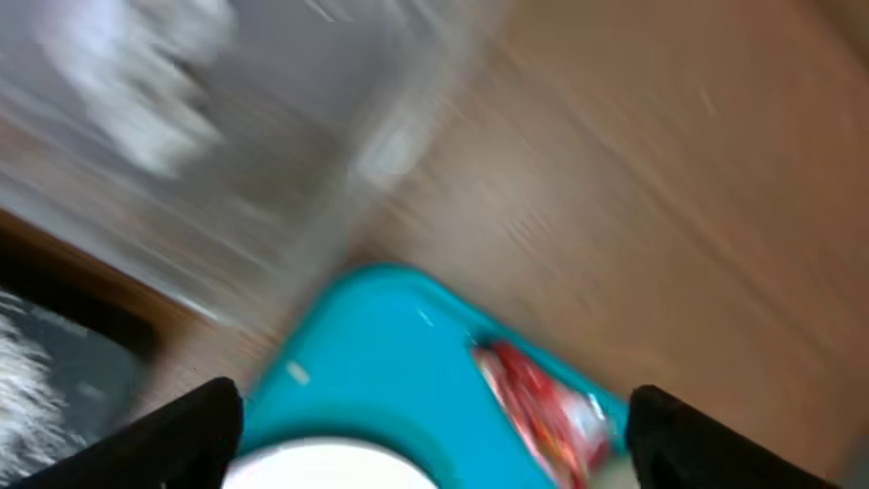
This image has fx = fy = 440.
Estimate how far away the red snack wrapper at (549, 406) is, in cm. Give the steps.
Physical size ≈ 4.9 cm
Opposite edges: (516, 428), (573, 391)
Apparent size = sqrt((573 - 516)^2 + (428 - 391)^2) = 68 px
Distance from the camera = focal length * physical size / apparent size = 440 * 4.9 / 68 = 31.7 cm
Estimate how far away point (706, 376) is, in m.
0.347
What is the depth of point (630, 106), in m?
0.290
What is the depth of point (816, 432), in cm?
37.9
